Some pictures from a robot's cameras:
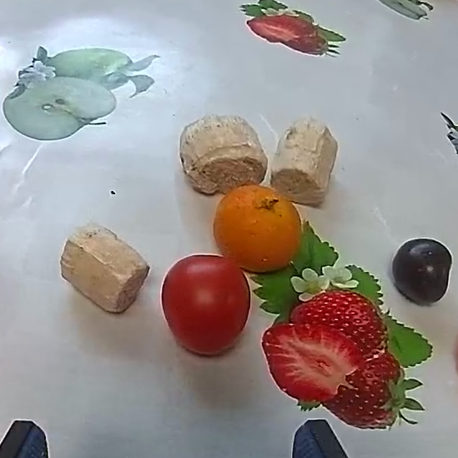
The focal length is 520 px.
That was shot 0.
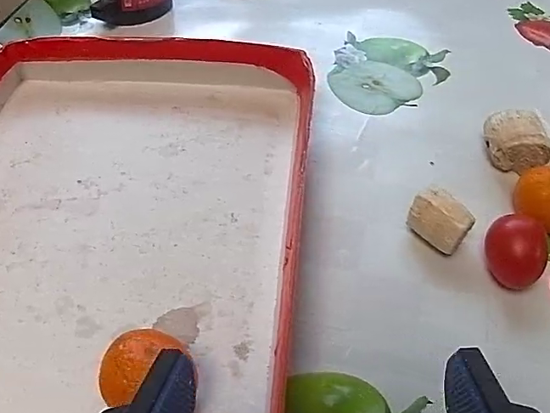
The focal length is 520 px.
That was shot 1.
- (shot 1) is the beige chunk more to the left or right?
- right
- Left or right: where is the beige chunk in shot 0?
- left
